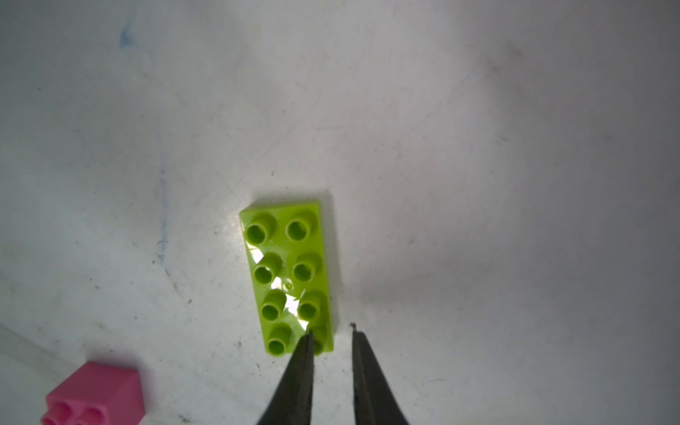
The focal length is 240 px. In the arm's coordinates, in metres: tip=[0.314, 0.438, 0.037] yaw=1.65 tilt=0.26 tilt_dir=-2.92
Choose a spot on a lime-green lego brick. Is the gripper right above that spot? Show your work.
Lime-green lego brick: at (291, 275)
Going straight down, the gripper lands at: (336, 332)
Gap right in the image ≈ -0.019 m
Gap up in the image ≈ 0.027 m
Image right, in the arm's axes = (cos(yaw), sin(yaw)) = (cos(1.65), sin(1.65)) = (-0.079, 0.997)
Image up, in the arm's axes = (-sin(yaw), cos(yaw)) = (-0.997, -0.079)
Move = gap right × image right + gap up × image up = -0.019 × (-0.079, 0.997) + 0.027 × (-0.997, -0.079) = (-0.025, -0.021) m
Target = tip + move = (0.314, 0.438) + (-0.025, -0.021) = (0.289, 0.417) m
Distance to move = √((-0.025)² + (-0.021)²) = 0.033 m
Lined up (within 0.02 m)? 0.033 ≥ 0.02, so no
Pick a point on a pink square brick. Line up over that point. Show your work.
Pink square brick: at (95, 393)
Going straight down, the gripper lands at: (336, 332)
Gap right in the image ≈ -0.118 m
Gap up in the image ≈ -0.037 m
Image right, in the arm's axes = (cos(yaw), sin(yaw)) = (cos(1.65), sin(1.65)) = (-0.079, 0.997)
Image up, in the arm's axes = (-sin(yaw), cos(yaw)) = (-0.997, -0.079)
Move = gap right × image right + gap up × image up = -0.118 × (-0.079, 0.997) + (-0.037) × (-0.997, -0.079) = (0.046, -0.115) m
Target = tip + move = (0.314, 0.438) + (0.046, -0.115) = (0.360, 0.323) m
Distance to move = √(0.046² + (-0.115)²) = 0.124 m
Already lined up (within 0.02 m)? 0.124 ≥ 0.02, so no
